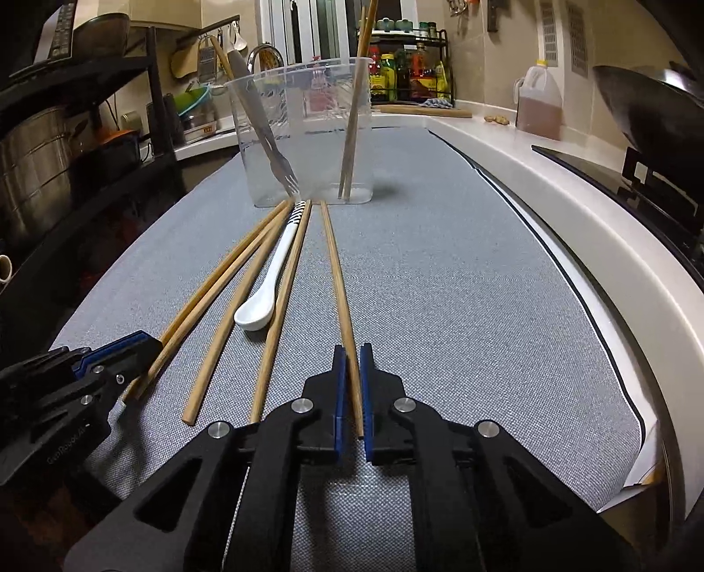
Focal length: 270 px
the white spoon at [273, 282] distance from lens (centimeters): 17
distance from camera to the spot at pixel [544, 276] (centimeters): 16
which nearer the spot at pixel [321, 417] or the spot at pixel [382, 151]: spot at pixel [321, 417]
